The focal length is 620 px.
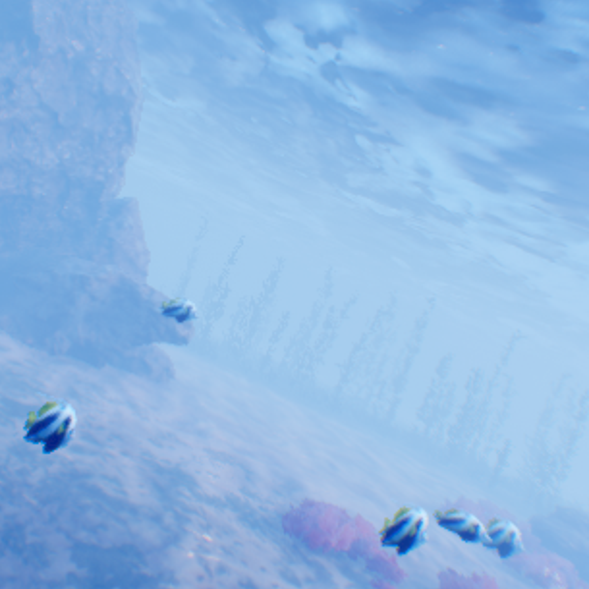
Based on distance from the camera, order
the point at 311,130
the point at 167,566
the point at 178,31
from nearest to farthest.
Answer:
the point at 167,566
the point at 178,31
the point at 311,130

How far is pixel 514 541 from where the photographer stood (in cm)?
1087

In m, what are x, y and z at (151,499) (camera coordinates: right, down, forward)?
(-2.60, 3.58, 11.26)

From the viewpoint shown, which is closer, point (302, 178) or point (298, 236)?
point (302, 178)

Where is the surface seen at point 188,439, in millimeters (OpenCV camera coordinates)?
(-2825, 3664, 16295)

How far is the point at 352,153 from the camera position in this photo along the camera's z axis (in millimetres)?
30624

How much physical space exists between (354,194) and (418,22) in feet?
72.6

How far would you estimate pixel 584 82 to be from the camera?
16625 millimetres

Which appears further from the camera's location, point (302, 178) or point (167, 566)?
point (302, 178)

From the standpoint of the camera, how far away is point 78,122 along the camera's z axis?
21364 millimetres

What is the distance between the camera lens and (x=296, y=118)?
1128 inches

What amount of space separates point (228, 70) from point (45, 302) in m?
12.8

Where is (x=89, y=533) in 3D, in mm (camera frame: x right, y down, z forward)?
(-3070, 3490, 9318)

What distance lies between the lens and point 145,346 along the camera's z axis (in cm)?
2280

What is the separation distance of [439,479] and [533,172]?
14.1 m

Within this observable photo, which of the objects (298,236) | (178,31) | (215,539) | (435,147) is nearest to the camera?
(215,539)

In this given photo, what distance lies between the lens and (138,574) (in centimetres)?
882

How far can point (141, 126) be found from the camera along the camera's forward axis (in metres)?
44.0

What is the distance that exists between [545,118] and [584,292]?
2381 centimetres

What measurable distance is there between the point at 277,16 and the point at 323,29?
5.30 ft

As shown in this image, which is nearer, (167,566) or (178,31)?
(167,566)

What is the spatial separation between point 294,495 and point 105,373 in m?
7.50

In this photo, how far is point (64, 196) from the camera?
21971 millimetres
